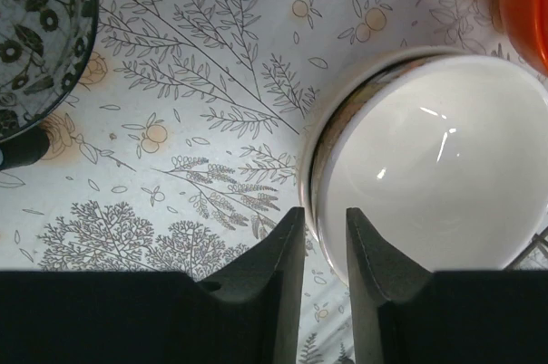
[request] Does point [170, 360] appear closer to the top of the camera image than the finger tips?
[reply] no
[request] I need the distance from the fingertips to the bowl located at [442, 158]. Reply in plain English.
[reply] roughly 8.8 centimeters
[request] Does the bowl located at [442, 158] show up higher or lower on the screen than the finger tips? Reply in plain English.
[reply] The bowl located at [442, 158] is higher in the picture.
